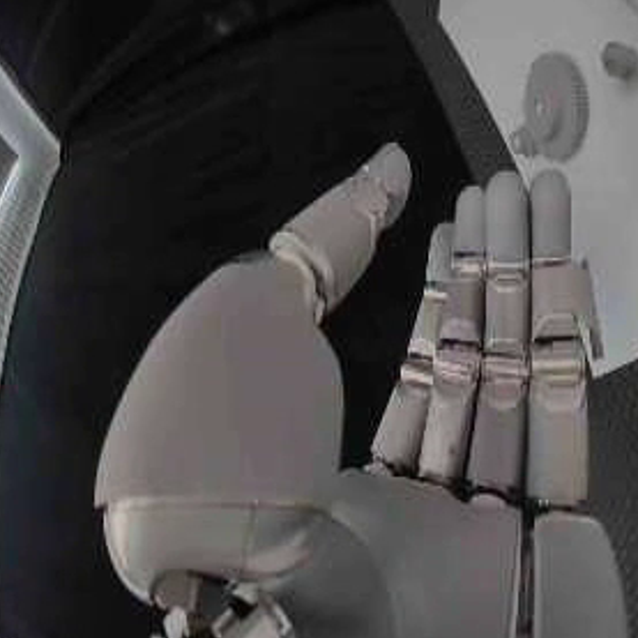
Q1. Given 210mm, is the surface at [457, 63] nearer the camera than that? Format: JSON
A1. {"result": false}

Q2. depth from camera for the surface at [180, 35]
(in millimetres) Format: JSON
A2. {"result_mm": 1049}

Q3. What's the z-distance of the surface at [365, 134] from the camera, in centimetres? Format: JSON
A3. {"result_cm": 78.2}

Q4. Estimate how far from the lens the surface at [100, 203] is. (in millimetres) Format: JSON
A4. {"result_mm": 1045}

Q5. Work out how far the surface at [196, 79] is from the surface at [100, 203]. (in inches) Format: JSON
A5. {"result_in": 22.4}

